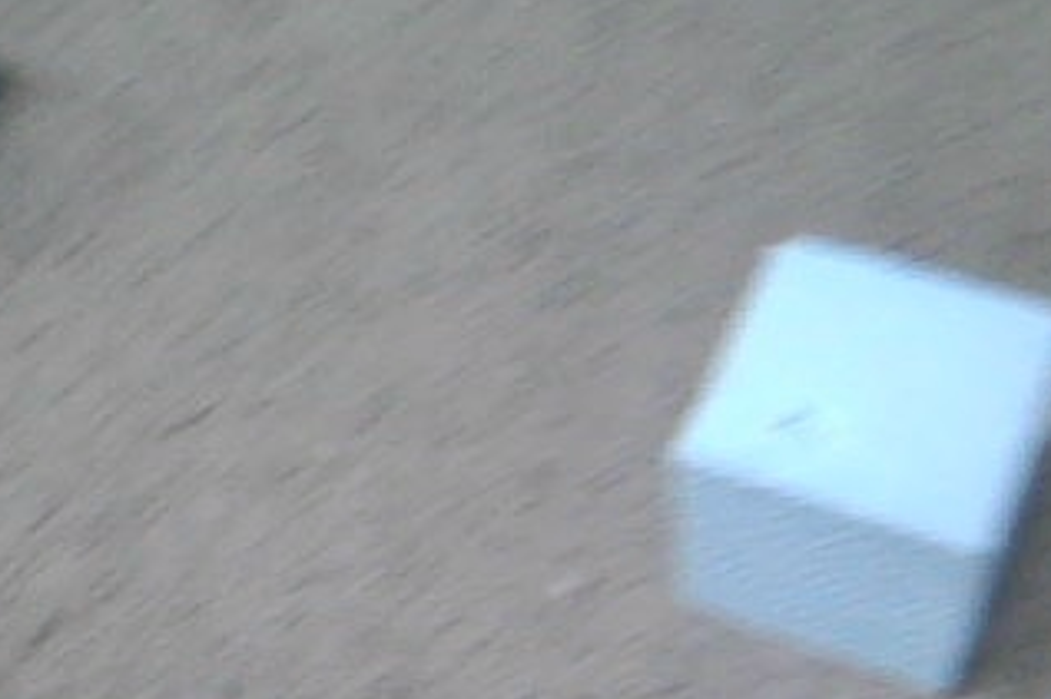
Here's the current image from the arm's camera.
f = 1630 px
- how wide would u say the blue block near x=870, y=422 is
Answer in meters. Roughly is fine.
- Approximately 0.06 meters
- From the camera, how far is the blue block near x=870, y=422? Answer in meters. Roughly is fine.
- Approximately 0.31 meters
